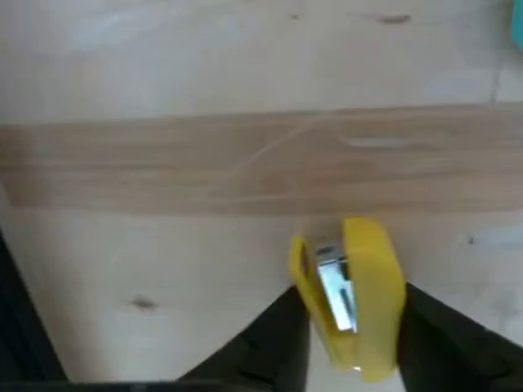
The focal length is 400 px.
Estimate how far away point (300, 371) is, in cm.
8.3
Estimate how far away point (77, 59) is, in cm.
8.5
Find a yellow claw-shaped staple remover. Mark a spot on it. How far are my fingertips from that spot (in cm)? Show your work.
Where the fingertips would meet: pixel (346, 294), depth ≈ 11.0 cm
Yellow claw-shaped staple remover: pixel (346, 273), depth ≈ 9.0 cm
Forward = object depth − fingertip depth = 9.0 − 11.0 = -2.0 cm
Right of the fingertips ≈ -0.2 cm
Down from the fingertips ≈ -0.8 cm
Straight-line distance = √(forward² + right² + down²) = √((-2.0)² + (-0.2)² + (-0.8)²) = 2.2 cm
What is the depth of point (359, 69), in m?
0.081
